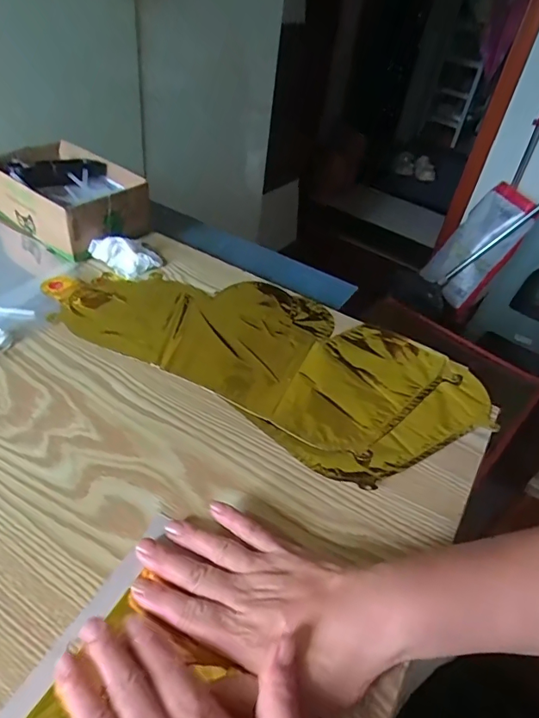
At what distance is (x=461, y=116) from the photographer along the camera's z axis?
2.36 m

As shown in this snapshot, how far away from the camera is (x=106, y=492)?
0.37 meters

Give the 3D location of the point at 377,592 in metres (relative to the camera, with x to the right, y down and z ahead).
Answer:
(0.062, 0.134, 0.278)

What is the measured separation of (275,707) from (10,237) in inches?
26.01

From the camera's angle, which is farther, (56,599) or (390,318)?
(390,318)

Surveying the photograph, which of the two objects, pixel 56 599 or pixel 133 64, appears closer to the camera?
pixel 56 599

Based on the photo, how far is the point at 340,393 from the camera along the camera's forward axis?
464mm

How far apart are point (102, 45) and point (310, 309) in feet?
2.55

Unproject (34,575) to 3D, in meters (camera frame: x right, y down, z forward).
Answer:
(-0.155, 0.142, 0.318)

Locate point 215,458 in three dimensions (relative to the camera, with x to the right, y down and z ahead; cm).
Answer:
(-4.5, 8.3, 40.4)

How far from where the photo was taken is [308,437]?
1.404ft

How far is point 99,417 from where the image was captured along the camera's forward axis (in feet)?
1.38

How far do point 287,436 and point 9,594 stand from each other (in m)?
0.23

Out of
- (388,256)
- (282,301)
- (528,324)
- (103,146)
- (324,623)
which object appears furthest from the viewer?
(388,256)

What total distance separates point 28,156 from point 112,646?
64.6 cm

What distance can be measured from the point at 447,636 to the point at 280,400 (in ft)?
0.78

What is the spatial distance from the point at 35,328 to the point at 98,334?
6.2 cm

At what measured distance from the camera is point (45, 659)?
0.933 ft

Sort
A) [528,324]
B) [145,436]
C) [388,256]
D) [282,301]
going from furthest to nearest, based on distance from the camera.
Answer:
[388,256] → [528,324] → [282,301] → [145,436]

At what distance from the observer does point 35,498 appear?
35.9 centimetres

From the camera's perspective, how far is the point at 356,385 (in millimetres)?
476

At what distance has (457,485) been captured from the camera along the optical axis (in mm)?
408

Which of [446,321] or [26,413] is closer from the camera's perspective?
[26,413]
